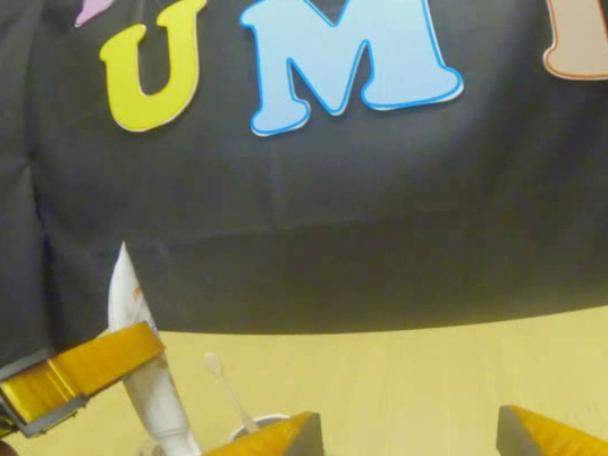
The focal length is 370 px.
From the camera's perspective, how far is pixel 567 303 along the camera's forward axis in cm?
47.4

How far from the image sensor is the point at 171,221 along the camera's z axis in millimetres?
725

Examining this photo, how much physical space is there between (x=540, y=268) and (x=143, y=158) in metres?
0.792

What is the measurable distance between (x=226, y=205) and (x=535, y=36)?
606mm

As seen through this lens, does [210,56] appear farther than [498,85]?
Yes

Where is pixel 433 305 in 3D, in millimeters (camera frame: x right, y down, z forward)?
(212, 147, 564)

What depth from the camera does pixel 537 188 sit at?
0.453 m

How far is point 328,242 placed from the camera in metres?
0.603

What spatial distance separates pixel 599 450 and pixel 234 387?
1.614 feet

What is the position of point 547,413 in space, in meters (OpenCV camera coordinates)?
(0.240, 0.224, 0.270)

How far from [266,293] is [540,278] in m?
0.490

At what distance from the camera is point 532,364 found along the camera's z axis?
1.174ft

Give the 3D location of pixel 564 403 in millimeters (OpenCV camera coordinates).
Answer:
(266, 218, 274)

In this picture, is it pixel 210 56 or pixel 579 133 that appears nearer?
pixel 579 133

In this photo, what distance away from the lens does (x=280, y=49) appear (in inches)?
21.74

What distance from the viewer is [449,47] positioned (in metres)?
0.443

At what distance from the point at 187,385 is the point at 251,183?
1.275ft

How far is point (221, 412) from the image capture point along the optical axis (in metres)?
0.423

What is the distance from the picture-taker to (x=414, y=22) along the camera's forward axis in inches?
17.79

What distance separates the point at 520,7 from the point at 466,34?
10.6 cm

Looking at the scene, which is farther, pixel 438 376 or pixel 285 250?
pixel 285 250
